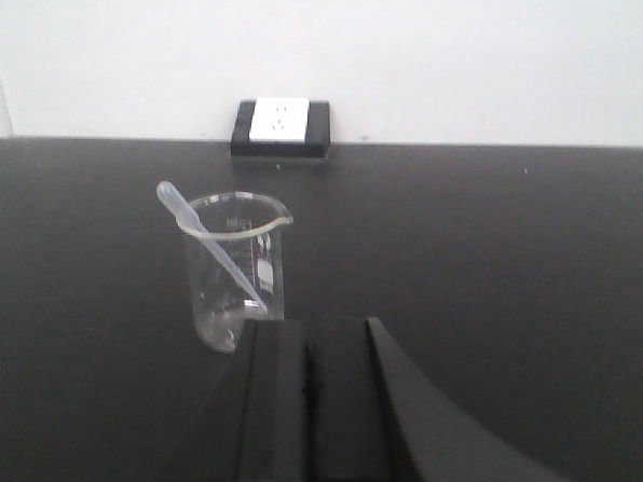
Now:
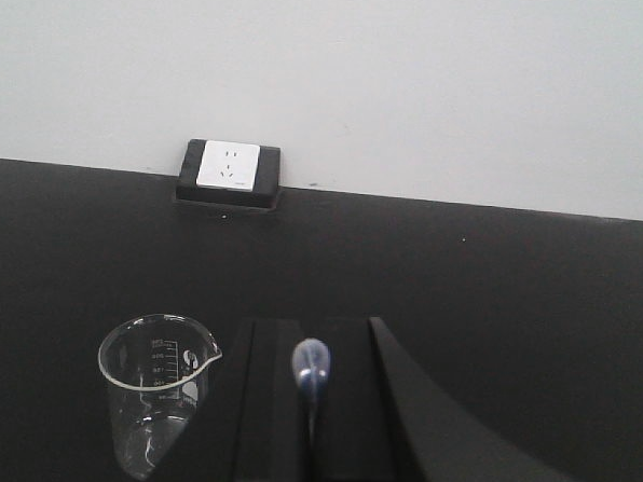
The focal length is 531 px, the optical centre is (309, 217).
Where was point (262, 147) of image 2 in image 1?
[311, 101]
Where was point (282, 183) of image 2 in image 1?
[332, 137]
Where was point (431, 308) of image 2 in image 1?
[498, 220]
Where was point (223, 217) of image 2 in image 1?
[277, 167]
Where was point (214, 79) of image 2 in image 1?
[260, 37]
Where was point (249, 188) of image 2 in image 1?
[301, 139]
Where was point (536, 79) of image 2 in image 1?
[587, 1]
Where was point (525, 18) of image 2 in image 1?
out of view
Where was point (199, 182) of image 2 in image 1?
[251, 137]
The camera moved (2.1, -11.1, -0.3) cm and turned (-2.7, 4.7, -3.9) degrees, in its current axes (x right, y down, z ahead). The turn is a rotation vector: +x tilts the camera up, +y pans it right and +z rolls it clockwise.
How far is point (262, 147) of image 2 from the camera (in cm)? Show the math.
Same point in image 1: (311, 101)
Lens distortion: small
With the camera's turn undone = (311, 101) rotated by (2.7, -4.7, 3.9) degrees = (276, 73)
Disparity in y = 73 − 147 = -74 px
Pixels from centre = 73 − 217 = -144 px
Depth = (focal length × move down − pixels from centre × move ahead) ÷ disparity = (531 × (-11.1) − (-144) × (-0.3)) ÷ (-74) = (-5894.1 − 43.2) ÷ (-74) = -5937.3 ÷ (-74) = 80.2 cm
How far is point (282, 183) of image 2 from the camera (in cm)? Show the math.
Same point in image 1: (332, 137)
Lens distortion: small
With the camera's turn undone = (332, 137) rotated by (2.7, -4.7, 3.9) degrees = (295, 112)
Disparity in y = 112 − 183 = -71 px
Pixels from centre = 112 − 217 = -105 px
Depth = (focal length × move down − pixels from centre × move ahead) ÷ disparity = (531 × (-11.1) − (-105) × (-0.3)) ÷ (-71) = (-5894.1 − 31.5) ÷ (-71) = -5925.6 ÷ (-71) = 83.5 cm
